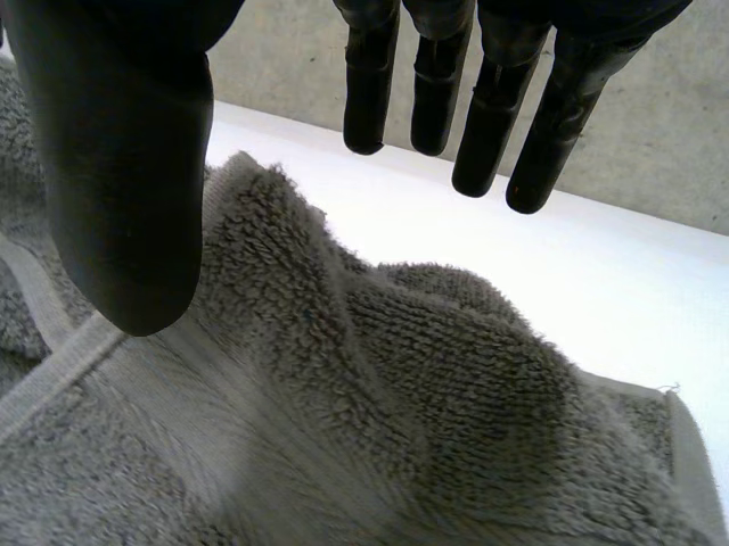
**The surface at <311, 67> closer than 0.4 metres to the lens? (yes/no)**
no

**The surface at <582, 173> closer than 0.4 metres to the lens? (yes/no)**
no

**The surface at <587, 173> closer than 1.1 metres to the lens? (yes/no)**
yes

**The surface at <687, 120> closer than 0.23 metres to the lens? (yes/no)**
no

